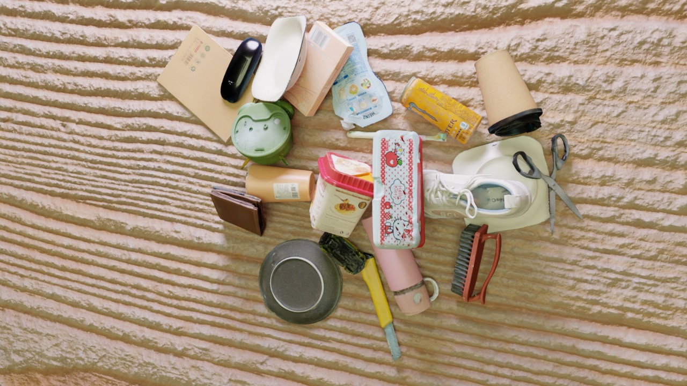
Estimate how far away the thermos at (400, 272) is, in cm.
92.6
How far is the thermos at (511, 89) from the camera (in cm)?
84.9
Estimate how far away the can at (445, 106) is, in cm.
88.7
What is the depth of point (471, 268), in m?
0.85
